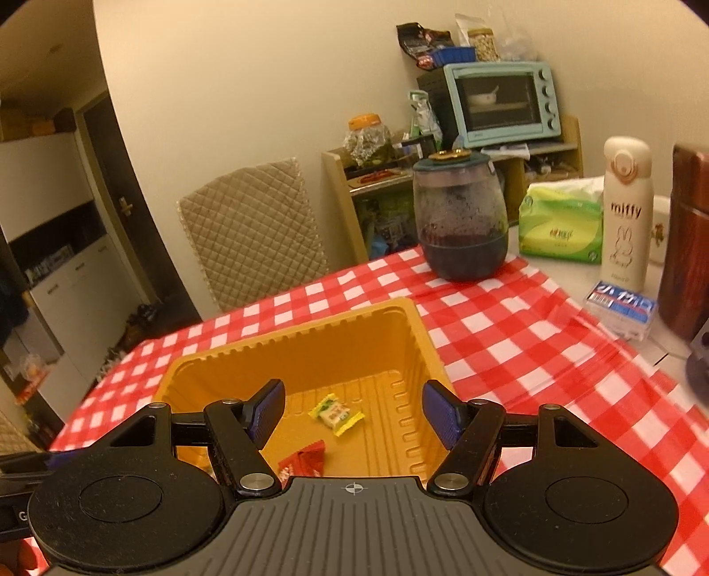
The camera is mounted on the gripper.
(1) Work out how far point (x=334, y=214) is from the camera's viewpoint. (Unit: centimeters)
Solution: From where the picture was taken, point (x=334, y=214) is about 126 centimeters away.
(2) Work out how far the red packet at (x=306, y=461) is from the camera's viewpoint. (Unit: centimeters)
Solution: From where the picture was taken, the red packet at (x=306, y=461) is about 24 centimeters away.
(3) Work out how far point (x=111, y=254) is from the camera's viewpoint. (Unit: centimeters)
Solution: From where the picture was taken, point (x=111, y=254) is about 235 centimeters away.
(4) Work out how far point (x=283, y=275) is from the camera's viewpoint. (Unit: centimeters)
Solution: From where the picture was taken, point (x=283, y=275) is about 110 centimeters away.
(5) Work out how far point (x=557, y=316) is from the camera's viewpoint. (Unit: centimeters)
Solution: From where the picture was taken, point (x=557, y=316) is about 31 centimeters away.
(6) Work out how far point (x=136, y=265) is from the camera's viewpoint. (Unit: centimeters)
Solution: From where the picture was taken, point (x=136, y=265) is about 264 centimeters away.
